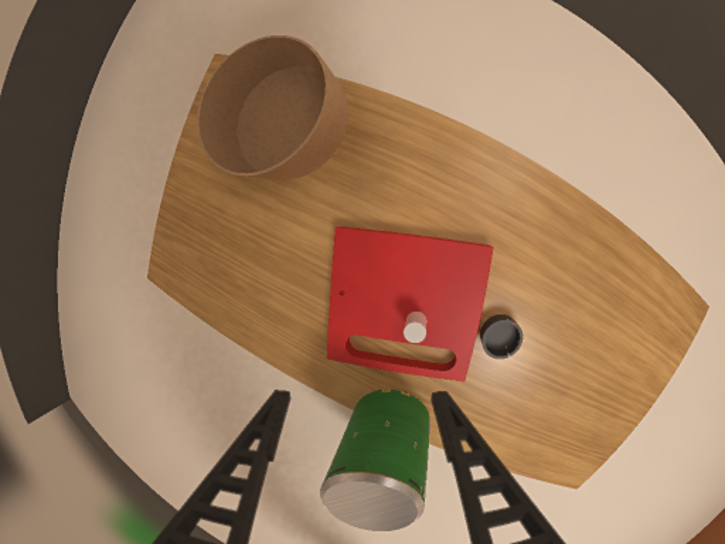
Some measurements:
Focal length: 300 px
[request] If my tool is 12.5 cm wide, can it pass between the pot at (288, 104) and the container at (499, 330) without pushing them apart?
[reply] yes
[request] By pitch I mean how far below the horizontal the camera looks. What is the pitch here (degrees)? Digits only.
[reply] 73
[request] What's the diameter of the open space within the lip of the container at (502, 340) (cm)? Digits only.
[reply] 2.9
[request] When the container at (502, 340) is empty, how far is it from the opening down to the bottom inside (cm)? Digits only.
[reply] 1.1
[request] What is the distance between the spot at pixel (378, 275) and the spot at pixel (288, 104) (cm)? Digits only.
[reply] 16.5
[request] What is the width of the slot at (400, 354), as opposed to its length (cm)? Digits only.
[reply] 2.1
